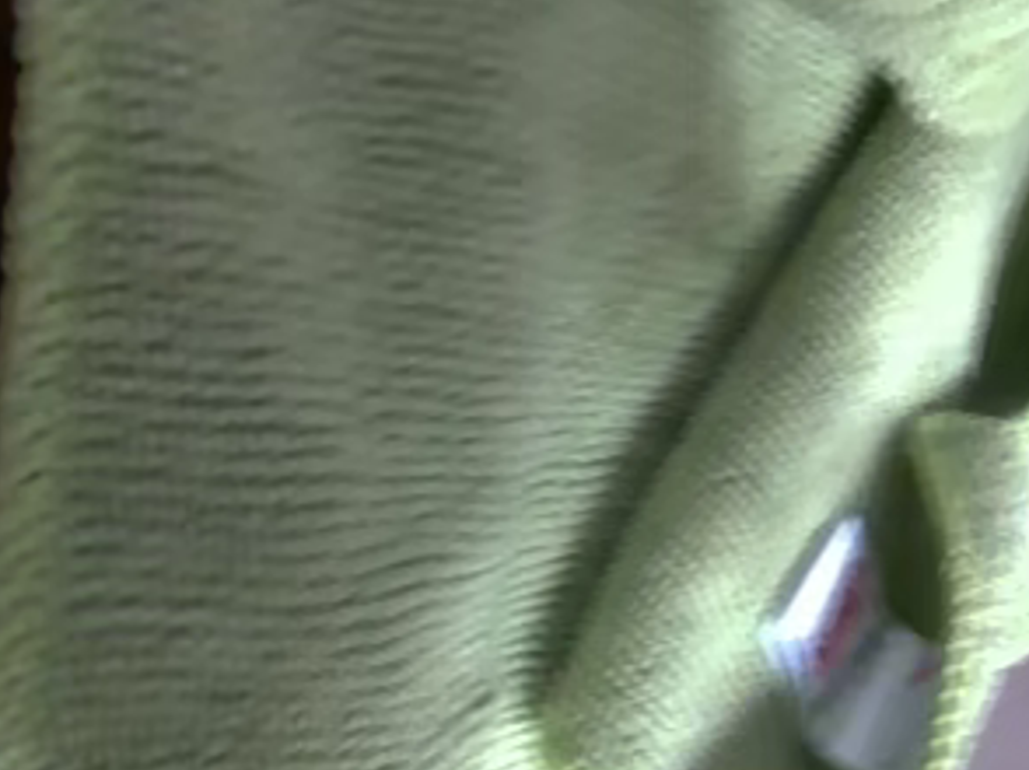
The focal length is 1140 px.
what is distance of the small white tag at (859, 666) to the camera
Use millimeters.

149 millimeters

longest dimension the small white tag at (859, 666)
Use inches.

1 inch

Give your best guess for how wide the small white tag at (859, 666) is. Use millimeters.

18 millimeters

